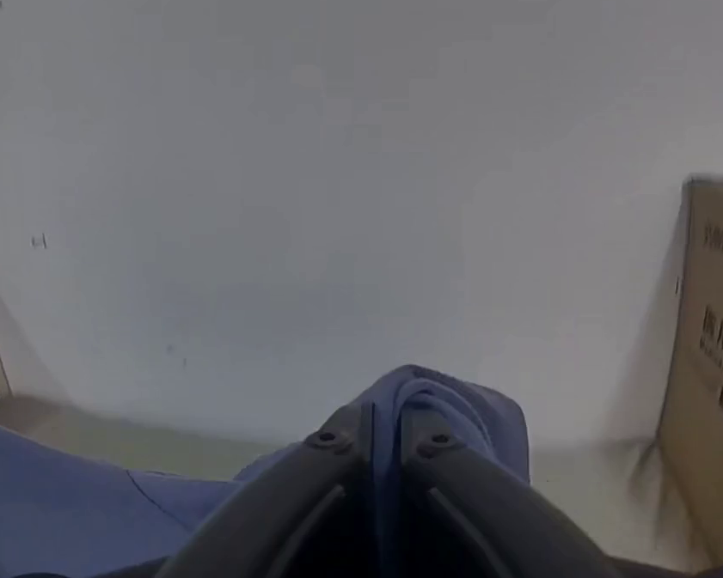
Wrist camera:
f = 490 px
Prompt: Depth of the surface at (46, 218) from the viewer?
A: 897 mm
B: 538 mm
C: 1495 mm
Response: A

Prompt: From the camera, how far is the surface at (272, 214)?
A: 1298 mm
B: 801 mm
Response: B

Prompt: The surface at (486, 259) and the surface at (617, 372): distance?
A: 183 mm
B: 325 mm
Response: B

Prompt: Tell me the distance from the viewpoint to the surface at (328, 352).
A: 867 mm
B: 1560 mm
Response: A

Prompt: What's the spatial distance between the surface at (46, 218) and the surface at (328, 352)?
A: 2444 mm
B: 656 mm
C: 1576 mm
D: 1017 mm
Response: B

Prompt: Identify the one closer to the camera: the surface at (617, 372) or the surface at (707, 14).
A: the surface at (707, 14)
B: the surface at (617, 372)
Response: A

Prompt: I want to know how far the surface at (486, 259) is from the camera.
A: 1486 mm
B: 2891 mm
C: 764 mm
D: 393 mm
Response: C

